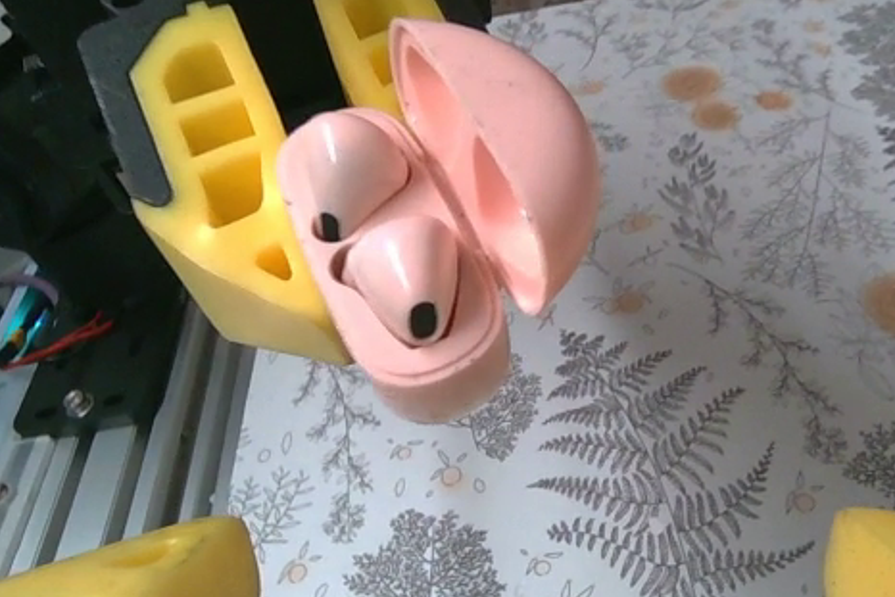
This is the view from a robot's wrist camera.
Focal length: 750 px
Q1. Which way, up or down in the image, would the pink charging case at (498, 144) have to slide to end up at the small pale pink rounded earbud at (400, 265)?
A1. Down.

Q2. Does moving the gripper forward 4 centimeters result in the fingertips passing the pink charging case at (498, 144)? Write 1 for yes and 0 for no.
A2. 1

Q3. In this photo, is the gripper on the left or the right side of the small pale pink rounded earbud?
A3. Right.

